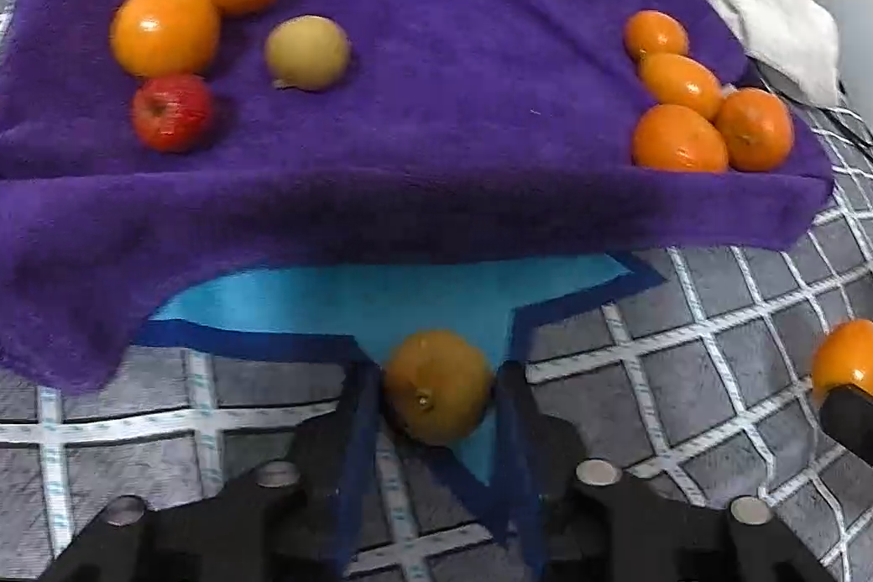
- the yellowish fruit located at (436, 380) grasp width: 0.025 metres
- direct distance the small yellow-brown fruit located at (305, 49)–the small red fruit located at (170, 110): 0.047 metres
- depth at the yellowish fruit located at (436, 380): 0.112 metres
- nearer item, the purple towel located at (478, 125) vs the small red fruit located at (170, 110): the small red fruit
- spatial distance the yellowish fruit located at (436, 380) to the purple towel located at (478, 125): 0.098 metres
